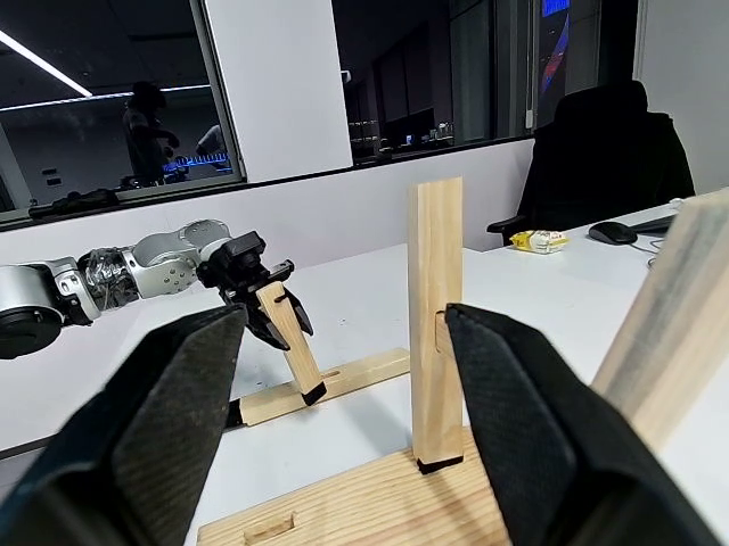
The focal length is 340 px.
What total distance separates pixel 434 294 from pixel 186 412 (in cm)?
20.0

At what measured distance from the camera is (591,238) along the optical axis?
793 millimetres

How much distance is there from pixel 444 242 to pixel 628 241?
0.707 metres

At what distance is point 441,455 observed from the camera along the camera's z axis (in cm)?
27.0

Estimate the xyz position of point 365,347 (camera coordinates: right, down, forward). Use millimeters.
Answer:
(16, 77, 492)

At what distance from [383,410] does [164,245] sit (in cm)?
30.2

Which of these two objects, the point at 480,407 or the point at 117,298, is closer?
the point at 480,407

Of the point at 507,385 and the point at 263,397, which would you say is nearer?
the point at 507,385

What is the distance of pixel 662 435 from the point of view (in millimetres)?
130

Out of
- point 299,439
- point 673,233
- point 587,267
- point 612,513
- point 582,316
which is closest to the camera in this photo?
point 612,513

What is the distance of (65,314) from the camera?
34.6 centimetres

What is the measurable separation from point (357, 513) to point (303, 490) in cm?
4.8

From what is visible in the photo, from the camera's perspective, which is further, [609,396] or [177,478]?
[609,396]

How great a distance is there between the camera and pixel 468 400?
8.9 cm

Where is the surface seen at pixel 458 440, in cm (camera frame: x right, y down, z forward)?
(8.2, 11.5, 27.1)

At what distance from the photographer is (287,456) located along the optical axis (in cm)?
32.8

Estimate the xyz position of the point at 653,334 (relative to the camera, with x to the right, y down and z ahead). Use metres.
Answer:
(0.099, 0.014, 0.114)

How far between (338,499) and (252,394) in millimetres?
185

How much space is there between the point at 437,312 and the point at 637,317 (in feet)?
0.442

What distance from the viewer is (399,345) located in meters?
0.480

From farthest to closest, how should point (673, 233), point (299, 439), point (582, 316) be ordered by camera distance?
point (582, 316) > point (299, 439) > point (673, 233)

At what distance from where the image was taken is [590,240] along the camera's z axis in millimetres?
786

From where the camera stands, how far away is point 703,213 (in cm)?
9.8
